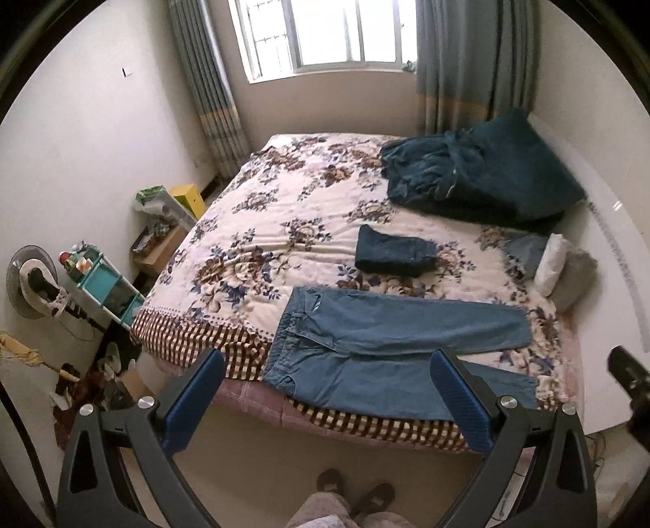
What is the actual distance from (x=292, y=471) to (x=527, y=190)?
1604mm

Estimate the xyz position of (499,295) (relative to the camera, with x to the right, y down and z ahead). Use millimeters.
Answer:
(631, 72, 741)

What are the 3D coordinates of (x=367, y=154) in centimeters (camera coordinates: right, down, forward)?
(25.4, -73.4, 136.5)

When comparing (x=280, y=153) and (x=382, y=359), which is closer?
(x=382, y=359)

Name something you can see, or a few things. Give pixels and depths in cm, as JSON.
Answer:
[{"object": "light blue jeans", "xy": [390, 345], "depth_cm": 67.7}]

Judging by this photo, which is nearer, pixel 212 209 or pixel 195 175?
pixel 212 209

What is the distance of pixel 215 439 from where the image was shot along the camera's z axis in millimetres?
924

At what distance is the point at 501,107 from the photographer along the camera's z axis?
1076 mm

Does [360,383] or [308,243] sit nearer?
[360,383]

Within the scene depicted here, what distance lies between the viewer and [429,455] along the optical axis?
0.80m

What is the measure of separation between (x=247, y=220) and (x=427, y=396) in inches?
40.46

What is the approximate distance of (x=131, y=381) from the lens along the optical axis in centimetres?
99.9

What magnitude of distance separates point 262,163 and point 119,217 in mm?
1174

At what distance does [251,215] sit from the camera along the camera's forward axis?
1.14 m

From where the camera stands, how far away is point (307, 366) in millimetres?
667

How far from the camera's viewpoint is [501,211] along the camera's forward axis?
88.8 centimetres

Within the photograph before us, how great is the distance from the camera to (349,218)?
41.10 inches

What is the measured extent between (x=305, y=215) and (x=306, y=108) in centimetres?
124.2
